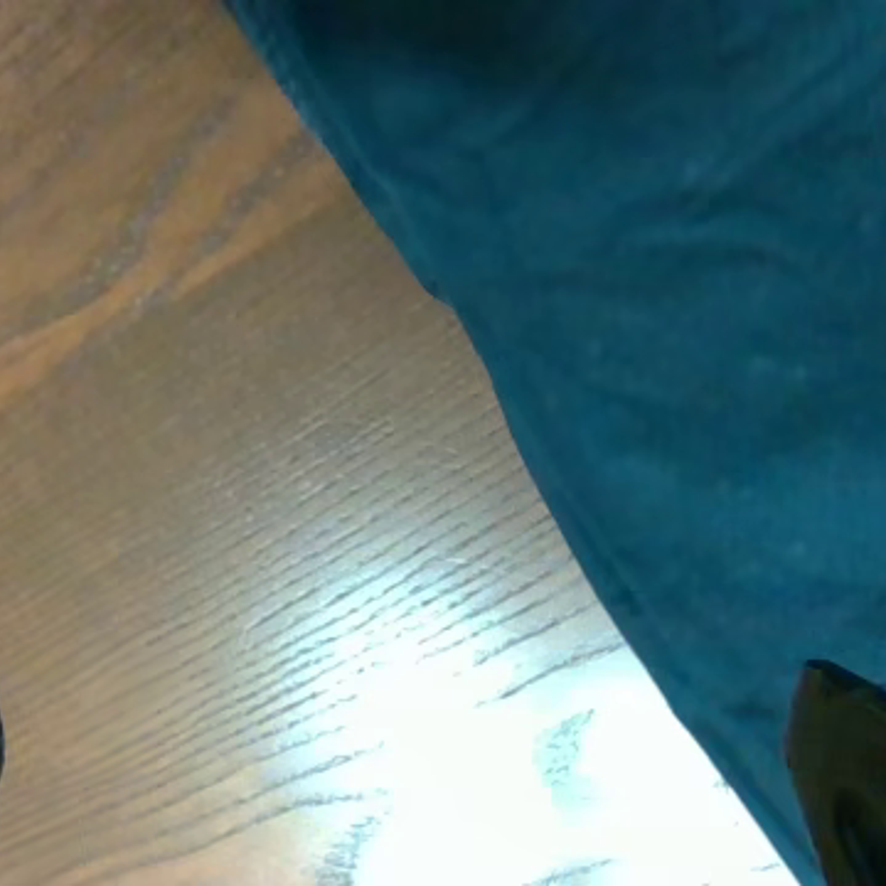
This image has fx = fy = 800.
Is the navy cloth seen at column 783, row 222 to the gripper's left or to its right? right
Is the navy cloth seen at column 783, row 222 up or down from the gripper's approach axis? up
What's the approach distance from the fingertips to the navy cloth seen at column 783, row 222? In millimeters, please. 154
